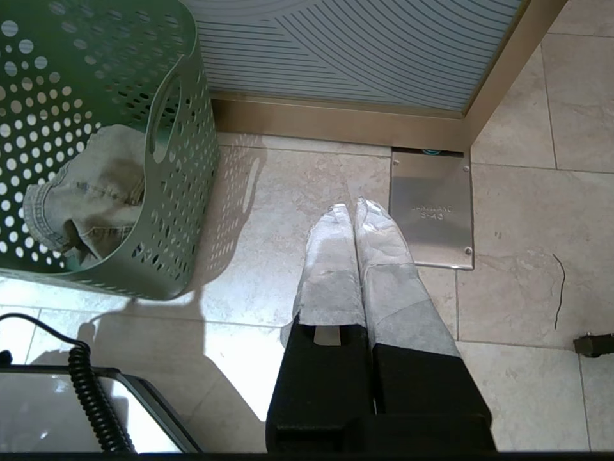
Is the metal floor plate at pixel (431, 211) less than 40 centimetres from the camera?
no
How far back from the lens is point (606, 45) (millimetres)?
764 millimetres
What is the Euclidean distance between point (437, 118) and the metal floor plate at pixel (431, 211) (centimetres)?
15.8 centimetres
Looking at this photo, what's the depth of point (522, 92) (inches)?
29.6 inches
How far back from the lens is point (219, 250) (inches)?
28.8 inches
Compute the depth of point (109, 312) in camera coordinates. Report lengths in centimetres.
70.7 centimetres
